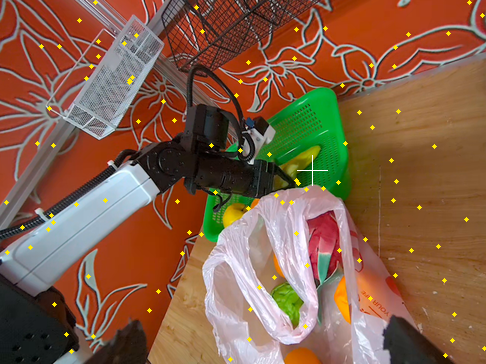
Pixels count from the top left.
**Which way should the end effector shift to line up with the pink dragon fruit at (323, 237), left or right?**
Right

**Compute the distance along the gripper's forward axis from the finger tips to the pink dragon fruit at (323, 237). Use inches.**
10.1 inches

